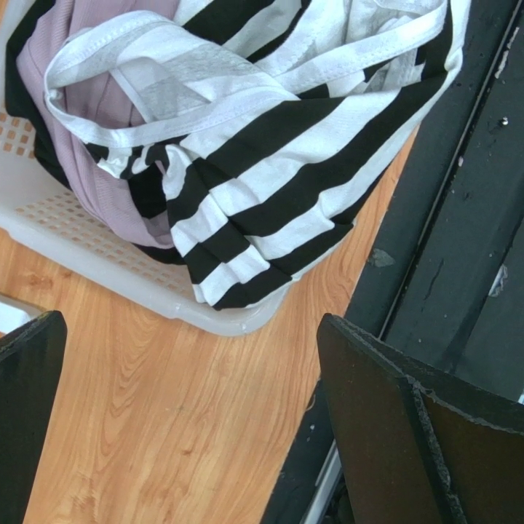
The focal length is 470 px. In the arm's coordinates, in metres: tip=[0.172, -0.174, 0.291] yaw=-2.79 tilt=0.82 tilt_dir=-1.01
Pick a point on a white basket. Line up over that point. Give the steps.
White basket: at (10, 190)
Spot straight below the gripper: (244, 281)
Offset right in the picture ≈ -0.192 m
Offset up in the picture ≈ 0.062 m
Picture right, in the arm's axes = (cos(yaw), sin(yaw)) = (cos(-2.79), sin(-2.79)) = (-0.939, -0.344)
Picture up, in the arm's axes = (-sin(yaw), cos(yaw)) = (0.344, -0.939)
Move = offset right × picture right + offset up × picture up = -0.192 × (-0.939, -0.344) + 0.062 × (0.344, -0.939) = (0.202, 0.008) m
Target = tip + move = (0.172, -0.174) + (0.202, 0.008) = (0.374, -0.166) m
Length of the move = √(0.202² + 0.008²) = 0.202 m
Lined up to begin with (within 0.02 m)? 0.202 ≥ 0.02, so no
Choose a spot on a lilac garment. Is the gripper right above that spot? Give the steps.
Lilac garment: at (97, 100)
Spot straight below the gripper: (244, 281)
Offset right in the picture ≈ -0.089 m
Offset up in the picture ≈ 0.109 m
Picture right, in the arm's axes = (cos(yaw), sin(yaw)) = (cos(-2.79), sin(-2.79)) = (-0.939, -0.344)
Picture up, in the arm's axes = (-sin(yaw), cos(yaw)) = (0.344, -0.939)
Move = offset right × picture right + offset up × picture up = -0.089 × (-0.939, -0.344) + 0.109 × (0.344, -0.939) = (0.121, -0.072) m
Target = tip + move = (0.172, -0.174) + (0.121, -0.072) = (0.293, -0.246) m
Length of the move = √(0.121² + (-0.072)²) = 0.141 m
Lined up (within 0.02 m)? 0.141 ≥ 0.02, so no
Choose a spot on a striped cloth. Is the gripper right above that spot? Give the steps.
Striped cloth: at (276, 133)
Spot straight below the gripper: (244, 281)
Offset right in the picture ≈ 0.020 m
Offset up in the picture ≈ 0.079 m
Picture right, in the arm's axes = (cos(yaw), sin(yaw)) = (cos(-2.79), sin(-2.79)) = (-0.939, -0.344)
Picture up, in the arm's axes = (-sin(yaw), cos(yaw)) = (0.344, -0.939)
Move = offset right × picture right + offset up × picture up = 0.020 × (-0.939, -0.344) + 0.079 × (0.344, -0.939) = (0.008, -0.081) m
Target = tip + move = (0.172, -0.174) + (0.008, -0.081) = (0.180, -0.255) m
Length of the move = √(0.008² + (-0.081)²) = 0.081 m
Lined up (within 0.02 m)? 0.081 ≥ 0.02, so no
